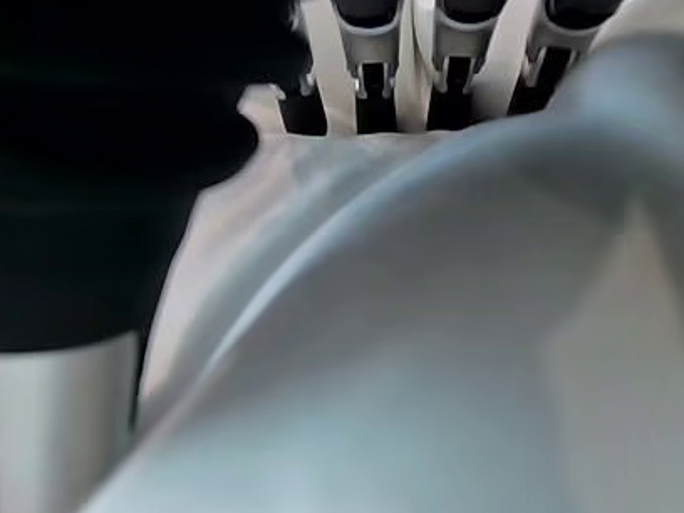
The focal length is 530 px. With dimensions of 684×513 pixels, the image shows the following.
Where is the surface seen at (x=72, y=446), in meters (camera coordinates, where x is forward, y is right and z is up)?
(0.070, -0.033, -0.024)

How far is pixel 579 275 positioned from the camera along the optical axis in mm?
83

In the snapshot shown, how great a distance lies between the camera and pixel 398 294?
0.263ft

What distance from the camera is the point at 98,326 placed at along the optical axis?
2.33 inches

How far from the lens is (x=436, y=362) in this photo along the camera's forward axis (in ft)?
0.237

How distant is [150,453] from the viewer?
71 millimetres

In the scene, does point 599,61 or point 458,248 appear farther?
point 599,61

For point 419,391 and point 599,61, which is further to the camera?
point 599,61

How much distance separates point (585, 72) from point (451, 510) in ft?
0.348

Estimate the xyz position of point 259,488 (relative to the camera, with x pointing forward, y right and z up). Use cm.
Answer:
(6.7, -1.0, -2.8)

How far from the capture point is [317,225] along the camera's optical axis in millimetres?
116

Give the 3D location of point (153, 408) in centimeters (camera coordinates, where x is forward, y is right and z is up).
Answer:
(8.1, -2.7, -2.2)

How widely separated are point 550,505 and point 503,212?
49 millimetres

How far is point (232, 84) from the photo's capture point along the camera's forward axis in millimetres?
49

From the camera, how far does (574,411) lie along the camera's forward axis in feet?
0.214

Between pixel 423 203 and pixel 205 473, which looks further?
pixel 423 203

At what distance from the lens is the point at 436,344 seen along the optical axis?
75mm

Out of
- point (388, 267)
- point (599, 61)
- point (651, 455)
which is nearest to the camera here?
point (651, 455)

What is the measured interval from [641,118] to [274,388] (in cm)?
8.8

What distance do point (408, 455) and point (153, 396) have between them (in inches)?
1.50

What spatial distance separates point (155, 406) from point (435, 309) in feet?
0.143

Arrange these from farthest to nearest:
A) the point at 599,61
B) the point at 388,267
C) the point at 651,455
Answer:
1. the point at 599,61
2. the point at 388,267
3. the point at 651,455
